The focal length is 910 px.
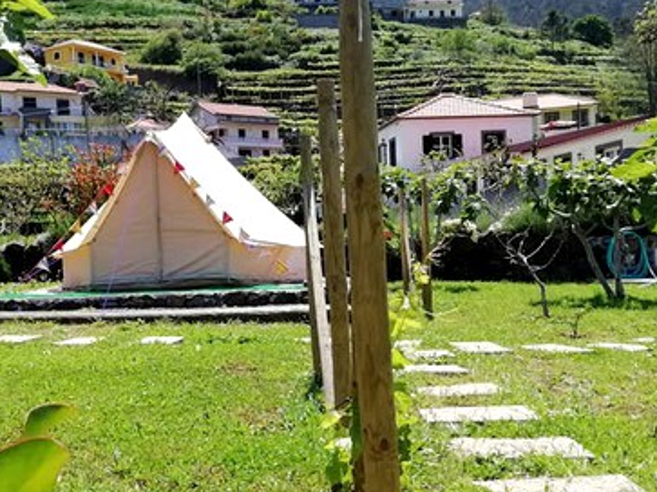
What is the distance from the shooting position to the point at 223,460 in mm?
4226

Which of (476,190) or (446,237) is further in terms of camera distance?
(476,190)

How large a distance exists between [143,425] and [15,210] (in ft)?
61.0

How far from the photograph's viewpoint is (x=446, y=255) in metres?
15.9

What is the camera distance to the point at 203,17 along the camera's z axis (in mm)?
77882

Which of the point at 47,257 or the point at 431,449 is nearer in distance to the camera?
the point at 431,449

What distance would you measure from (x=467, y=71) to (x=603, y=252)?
4413 cm

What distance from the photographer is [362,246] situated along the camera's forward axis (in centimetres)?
268

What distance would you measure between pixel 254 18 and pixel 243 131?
33.7 metres

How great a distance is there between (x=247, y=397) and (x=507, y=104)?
32.8 meters

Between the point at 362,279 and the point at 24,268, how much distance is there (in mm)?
14393

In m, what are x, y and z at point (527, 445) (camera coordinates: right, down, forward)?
(0.99, 1.00, 4.60)

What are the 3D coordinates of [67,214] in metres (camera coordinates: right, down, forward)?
(-5.15, -0.63, 17.63)

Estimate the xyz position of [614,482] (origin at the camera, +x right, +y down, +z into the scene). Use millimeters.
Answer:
(1224, 1019, 3989)

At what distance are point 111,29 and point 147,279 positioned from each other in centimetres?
6448

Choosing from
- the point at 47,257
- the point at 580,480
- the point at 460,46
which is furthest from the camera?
the point at 460,46

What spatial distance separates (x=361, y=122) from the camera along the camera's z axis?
104 inches

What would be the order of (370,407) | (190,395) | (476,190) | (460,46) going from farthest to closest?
(460,46), (476,190), (190,395), (370,407)

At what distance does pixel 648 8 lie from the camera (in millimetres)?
26606

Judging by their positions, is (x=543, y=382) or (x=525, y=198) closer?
(x=543, y=382)

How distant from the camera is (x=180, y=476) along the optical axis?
3.96m

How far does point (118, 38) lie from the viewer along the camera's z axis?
232 ft

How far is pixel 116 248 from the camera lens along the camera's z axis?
42.5 feet
